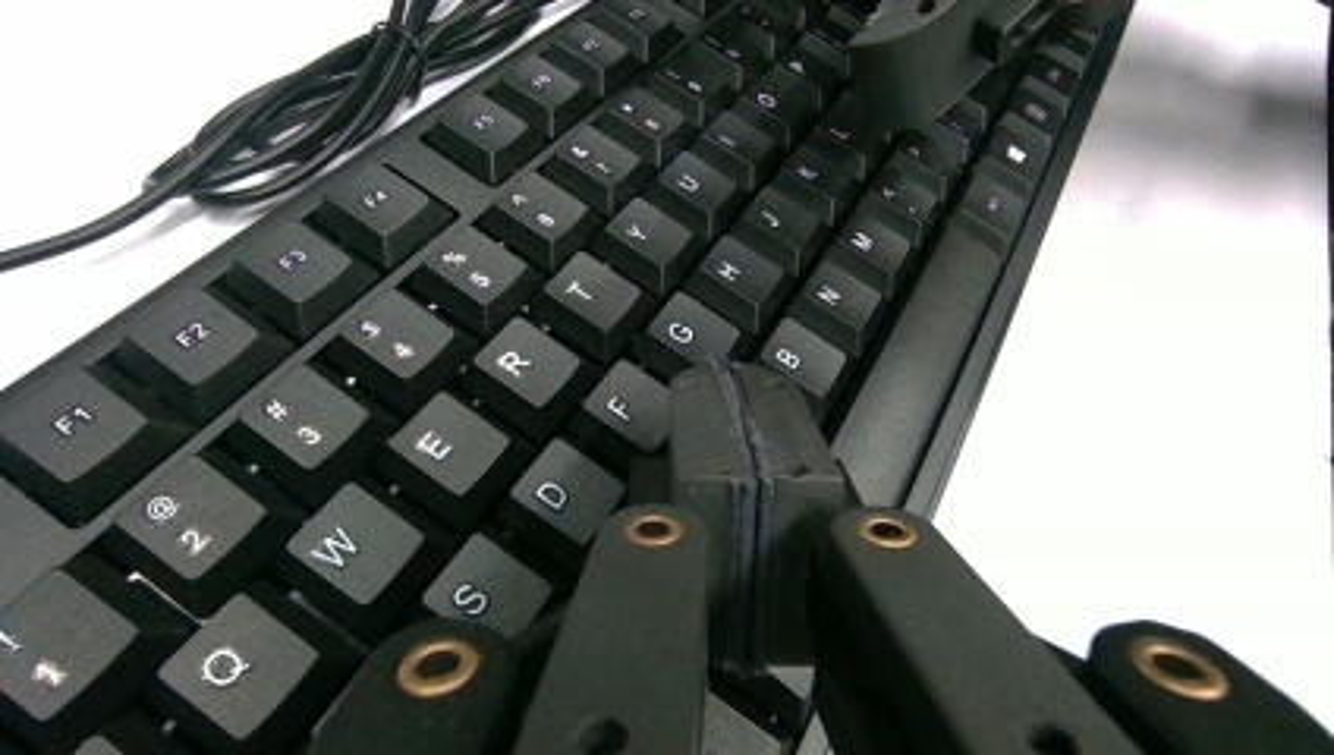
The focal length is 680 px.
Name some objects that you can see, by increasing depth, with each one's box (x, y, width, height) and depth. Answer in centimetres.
black keyboard: [0, 0, 1120, 752]; 10.9 cm
black cable: [0, 0, 551, 271]; 15.0 cm

